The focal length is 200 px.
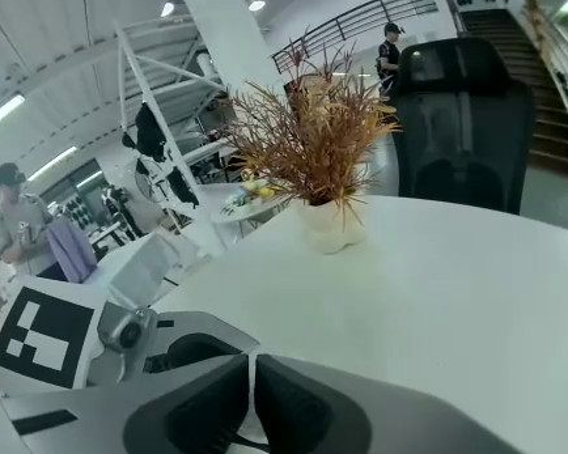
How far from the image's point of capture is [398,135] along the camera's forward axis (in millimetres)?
650

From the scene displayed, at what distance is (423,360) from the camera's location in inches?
5.47

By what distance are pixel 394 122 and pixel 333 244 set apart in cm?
61.3

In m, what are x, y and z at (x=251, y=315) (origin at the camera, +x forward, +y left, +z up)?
(0.244, 0.041, -0.119)

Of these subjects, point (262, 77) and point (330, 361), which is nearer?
point (330, 361)

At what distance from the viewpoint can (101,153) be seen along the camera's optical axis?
329.1 cm

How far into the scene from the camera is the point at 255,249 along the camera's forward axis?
381mm

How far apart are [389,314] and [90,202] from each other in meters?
5.206

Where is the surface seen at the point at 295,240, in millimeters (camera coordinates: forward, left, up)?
(373, -21, -24)

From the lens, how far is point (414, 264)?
24.2cm

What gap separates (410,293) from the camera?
20.7 cm

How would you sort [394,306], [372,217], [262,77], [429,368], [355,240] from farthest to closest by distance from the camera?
[262,77] → [372,217] → [355,240] → [394,306] → [429,368]

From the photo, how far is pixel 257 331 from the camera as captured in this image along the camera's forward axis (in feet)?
0.723

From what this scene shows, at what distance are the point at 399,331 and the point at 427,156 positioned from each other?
66.7 cm

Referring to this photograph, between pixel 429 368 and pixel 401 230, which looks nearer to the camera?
pixel 429 368

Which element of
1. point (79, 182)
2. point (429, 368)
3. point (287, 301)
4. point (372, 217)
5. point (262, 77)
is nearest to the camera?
point (429, 368)

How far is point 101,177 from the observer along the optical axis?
3.269 metres

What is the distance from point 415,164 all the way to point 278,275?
2.154ft

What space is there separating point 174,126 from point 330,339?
2.129 m

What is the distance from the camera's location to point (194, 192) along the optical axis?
1.070 meters

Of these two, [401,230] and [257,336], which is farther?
[401,230]

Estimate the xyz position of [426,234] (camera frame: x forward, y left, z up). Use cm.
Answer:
(28.0, -22.1, -0.6)

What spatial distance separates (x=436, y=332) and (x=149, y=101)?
1330mm
